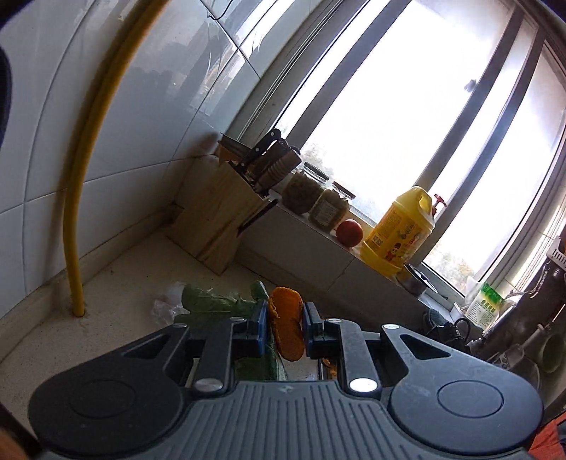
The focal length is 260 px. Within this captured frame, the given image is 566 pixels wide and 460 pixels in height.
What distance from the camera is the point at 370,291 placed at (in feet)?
2.244

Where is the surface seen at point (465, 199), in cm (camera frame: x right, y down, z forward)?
(58.1, -14.5, 69.4)

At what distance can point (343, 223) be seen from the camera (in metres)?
0.667

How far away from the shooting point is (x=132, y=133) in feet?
0.938

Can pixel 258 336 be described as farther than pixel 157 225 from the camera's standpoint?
No

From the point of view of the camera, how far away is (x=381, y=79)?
2.017 feet

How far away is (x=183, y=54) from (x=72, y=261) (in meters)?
0.302

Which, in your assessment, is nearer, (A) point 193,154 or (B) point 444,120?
(A) point 193,154

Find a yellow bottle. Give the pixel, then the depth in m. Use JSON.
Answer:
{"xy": [403, 233], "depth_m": 0.616}

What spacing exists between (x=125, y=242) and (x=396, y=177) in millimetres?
713

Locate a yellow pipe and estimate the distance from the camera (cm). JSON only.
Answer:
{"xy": [70, 219], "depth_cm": 21.6}

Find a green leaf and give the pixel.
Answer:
(212, 304)

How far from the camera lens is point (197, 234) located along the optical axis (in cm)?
54.5

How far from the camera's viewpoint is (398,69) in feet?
1.968

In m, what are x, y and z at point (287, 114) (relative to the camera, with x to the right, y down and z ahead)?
(0.006, -0.377, 0.701)

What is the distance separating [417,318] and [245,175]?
2.098 feet

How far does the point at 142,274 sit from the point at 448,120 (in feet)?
2.997

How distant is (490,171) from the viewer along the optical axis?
677 millimetres

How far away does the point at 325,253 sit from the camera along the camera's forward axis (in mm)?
655

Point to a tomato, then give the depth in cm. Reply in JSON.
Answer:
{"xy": [350, 232], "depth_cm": 66.1}

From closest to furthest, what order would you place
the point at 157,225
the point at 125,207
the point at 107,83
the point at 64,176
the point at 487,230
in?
the point at 107,83
the point at 64,176
the point at 125,207
the point at 157,225
the point at 487,230
